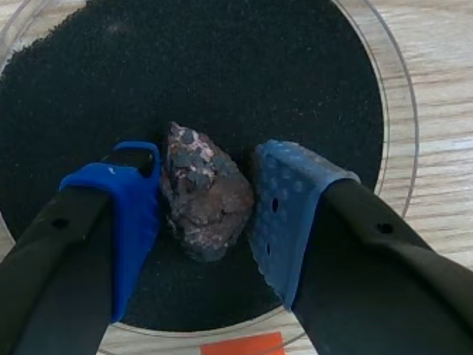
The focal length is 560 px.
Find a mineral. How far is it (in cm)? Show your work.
Position in the image: (206, 190)
Edge pixels: (161, 191), (253, 191)
Size in pixels = 253 - 161 = 92 px
Real size: about 2.3 cm
Distance from the camera = focal length * real size / size in pixels = 560 * 2.3 / 92 = 14.0 cm
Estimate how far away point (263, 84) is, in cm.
12.0
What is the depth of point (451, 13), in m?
0.120
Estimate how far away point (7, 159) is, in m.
0.121
